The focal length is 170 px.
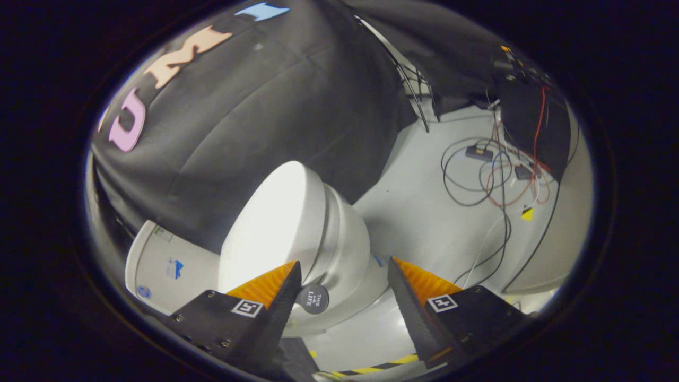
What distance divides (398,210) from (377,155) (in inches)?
12.50

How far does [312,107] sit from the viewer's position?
1.706ft

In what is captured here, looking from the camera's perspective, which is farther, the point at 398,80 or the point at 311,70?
the point at 398,80

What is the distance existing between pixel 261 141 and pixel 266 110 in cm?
12.7

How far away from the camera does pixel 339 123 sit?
59.4 centimetres

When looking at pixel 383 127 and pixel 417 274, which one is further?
pixel 383 127

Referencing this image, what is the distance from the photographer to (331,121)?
1.888ft

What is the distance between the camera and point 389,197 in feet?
2.191

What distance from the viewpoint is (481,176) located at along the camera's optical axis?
0.440 meters

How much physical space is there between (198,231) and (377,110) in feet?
3.322

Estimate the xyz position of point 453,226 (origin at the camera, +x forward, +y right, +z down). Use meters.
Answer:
(0.423, 0.316, 0.092)

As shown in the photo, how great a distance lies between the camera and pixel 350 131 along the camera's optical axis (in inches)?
24.76

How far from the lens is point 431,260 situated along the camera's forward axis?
406 millimetres

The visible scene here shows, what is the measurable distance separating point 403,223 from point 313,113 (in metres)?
0.533

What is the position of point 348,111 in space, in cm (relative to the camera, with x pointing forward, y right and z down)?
(57.9, 1.7, -37.3)

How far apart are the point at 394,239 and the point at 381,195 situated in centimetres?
23.7

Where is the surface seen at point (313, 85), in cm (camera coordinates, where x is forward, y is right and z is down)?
(47.4, -10.4, -44.5)

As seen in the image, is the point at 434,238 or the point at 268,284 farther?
the point at 434,238

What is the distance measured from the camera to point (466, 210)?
424 millimetres

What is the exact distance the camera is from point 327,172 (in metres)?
0.683

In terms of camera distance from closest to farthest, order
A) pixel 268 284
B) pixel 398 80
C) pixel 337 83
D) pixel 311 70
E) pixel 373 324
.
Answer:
pixel 268 284
pixel 373 324
pixel 311 70
pixel 337 83
pixel 398 80

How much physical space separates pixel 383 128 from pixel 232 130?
607 millimetres

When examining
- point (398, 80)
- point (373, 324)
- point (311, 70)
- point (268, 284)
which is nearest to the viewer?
point (268, 284)
